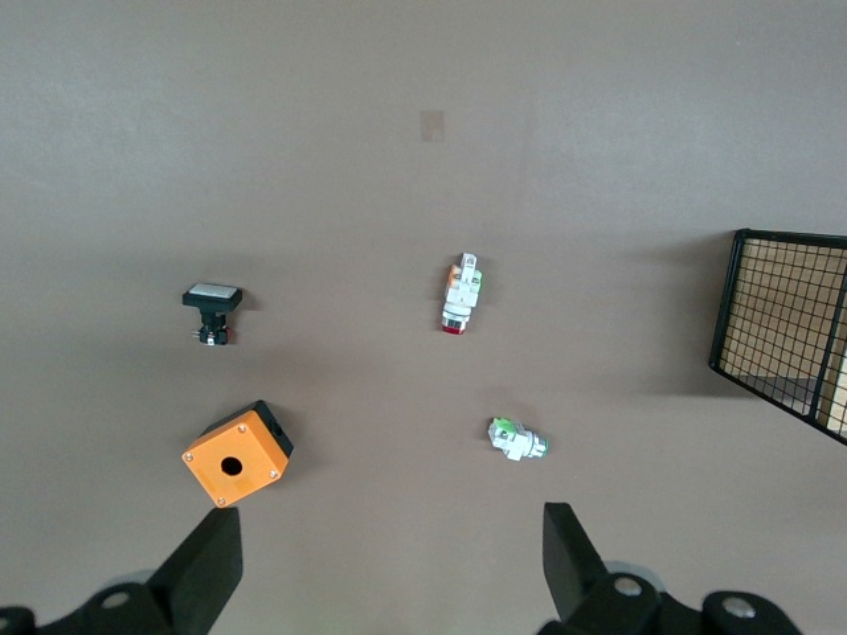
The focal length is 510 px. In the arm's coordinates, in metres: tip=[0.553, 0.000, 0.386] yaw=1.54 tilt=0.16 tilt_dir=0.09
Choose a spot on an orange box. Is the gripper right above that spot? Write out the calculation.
Orange box: pixel (240, 455)
Where the gripper would land: (409, 289)
Offset right in the image ≈ -0.175 m
Offset up in the image ≈ -0.152 m
Image right, in the arm's axes = (cos(yaw), sin(yaw)) = (cos(1.54), sin(1.54)) = (0.031, 1.000)
Image up, in the arm's axes = (-sin(yaw), cos(yaw)) = (-1.000, 0.031)
Move = offset right * image right + offset up * image up = -0.175 * (0.031, 1.000) + (-0.152) * (-1.000, 0.031) = (0.147, -0.180) m
New position = tip + move = (0.553, 0.000) + (0.147, -0.180) = (0.700, -0.180) m
Length of the move = sqrt(0.147^2 + (-0.180)^2) = 0.232 m
Lined up (within 0.02 m)? 0.232 >= 0.02, so no
